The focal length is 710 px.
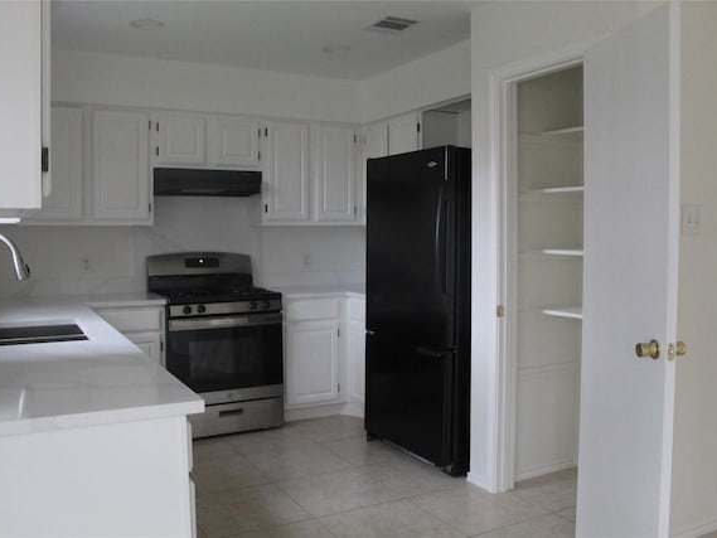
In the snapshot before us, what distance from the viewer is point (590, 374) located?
2.74m

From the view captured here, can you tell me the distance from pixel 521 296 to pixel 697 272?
0.95m

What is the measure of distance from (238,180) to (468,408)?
82.0 inches

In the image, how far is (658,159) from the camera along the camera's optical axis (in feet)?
7.79

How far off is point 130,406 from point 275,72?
348 centimetres

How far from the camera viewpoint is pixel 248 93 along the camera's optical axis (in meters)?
4.73

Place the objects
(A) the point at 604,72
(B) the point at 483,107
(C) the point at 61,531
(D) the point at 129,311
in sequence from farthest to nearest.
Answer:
(D) the point at 129,311 > (B) the point at 483,107 > (A) the point at 604,72 > (C) the point at 61,531

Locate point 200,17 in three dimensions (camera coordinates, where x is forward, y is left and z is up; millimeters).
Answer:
(3598, 801, 1282)

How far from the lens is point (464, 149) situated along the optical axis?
364 centimetres

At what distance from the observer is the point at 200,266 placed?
16.0ft

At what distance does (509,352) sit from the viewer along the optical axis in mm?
3530

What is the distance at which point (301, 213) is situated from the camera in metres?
4.94

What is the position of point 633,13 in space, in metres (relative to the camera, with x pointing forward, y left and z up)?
(2.73, -1.05, 0.98)

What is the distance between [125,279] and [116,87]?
124 centimetres

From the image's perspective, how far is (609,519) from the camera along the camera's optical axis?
267 cm

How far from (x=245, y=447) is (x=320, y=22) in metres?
2.46

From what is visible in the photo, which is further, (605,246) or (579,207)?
(579,207)

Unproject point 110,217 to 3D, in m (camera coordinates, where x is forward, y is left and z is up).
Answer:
(4.37, 1.53, 0.32)

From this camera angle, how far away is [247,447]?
4235mm

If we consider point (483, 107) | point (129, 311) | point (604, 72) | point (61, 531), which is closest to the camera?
point (61, 531)

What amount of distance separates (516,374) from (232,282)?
2236mm

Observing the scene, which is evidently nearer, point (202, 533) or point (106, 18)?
point (202, 533)

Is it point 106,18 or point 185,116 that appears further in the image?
point 185,116
